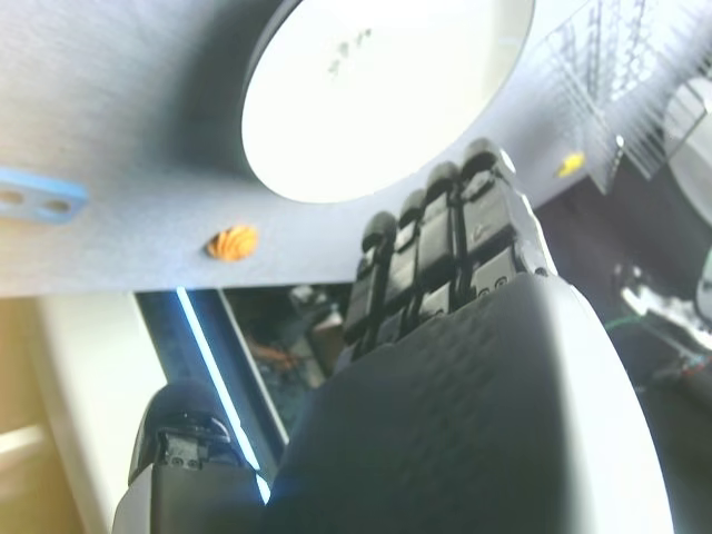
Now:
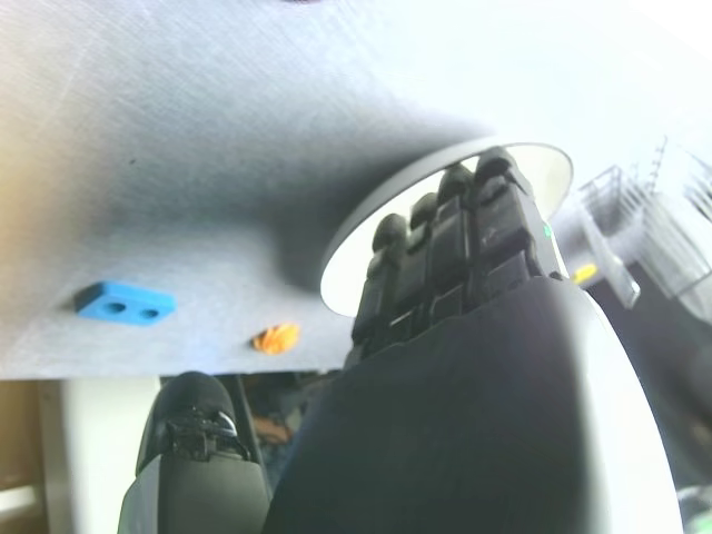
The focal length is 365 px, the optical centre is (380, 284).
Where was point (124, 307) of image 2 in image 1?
[20, 198]
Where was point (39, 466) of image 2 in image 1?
[38, 406]
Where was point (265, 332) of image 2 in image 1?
[217, 236]
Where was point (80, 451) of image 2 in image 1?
[71, 385]
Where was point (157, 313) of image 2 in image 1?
[67, 206]
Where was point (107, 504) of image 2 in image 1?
[108, 430]
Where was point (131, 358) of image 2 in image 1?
[70, 271]
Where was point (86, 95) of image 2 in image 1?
out of view
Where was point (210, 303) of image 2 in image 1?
[135, 196]
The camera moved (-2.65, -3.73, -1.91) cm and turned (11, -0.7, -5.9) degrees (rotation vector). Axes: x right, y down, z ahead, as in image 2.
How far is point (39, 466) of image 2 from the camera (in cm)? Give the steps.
In image 1: (38, 406)
Lens distortion: too large to triangulate
Estimated depth ≈ 51.7 cm
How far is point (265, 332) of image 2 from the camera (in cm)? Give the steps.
In image 1: (217, 236)
Lens distortion: small
Corrected for the turn = (217, 236) rotated by (-11, 0.7, 5.9) degrees = (226, 290)
Disparity in y = 290 - 332 = -42 px
Pixels from centre = 290 - 284 = 6 px
Depth = (focal length · move down - pixels from centre · move ahead) / disparity = (365 · (-3.73) - 6 · (-1.91)) / (-42) = (-1361.45 - (-11.46)) / (-42) = -1349.99 / (-42) = 32.1 cm
